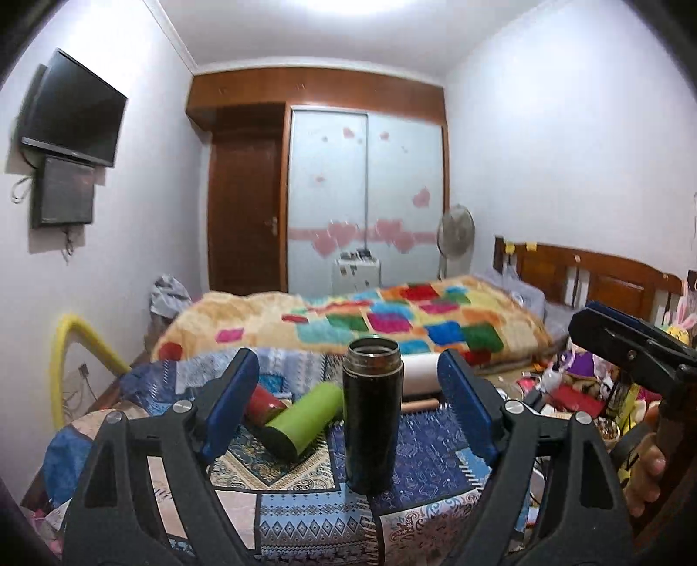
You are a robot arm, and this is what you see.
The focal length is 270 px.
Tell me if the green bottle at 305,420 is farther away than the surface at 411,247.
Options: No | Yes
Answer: No
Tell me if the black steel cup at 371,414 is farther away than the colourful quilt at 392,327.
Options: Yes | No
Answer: No
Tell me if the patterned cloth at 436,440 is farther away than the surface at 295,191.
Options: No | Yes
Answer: No
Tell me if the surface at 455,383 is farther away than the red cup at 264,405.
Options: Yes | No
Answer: No
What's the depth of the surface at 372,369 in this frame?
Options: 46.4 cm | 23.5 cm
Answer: 23.5 cm
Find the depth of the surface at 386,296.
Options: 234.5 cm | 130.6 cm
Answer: 130.6 cm
